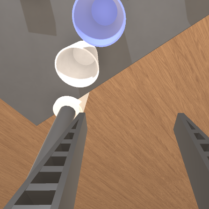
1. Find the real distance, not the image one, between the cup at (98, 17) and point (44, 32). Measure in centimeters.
13.6 cm
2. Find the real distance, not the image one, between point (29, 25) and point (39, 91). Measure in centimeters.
18.1 cm
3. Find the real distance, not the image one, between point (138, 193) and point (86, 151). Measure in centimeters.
119.2 cm
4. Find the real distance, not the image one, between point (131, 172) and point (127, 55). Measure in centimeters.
210.3 cm
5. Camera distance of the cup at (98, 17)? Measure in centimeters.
37.7 cm
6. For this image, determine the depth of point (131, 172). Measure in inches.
87.8 in
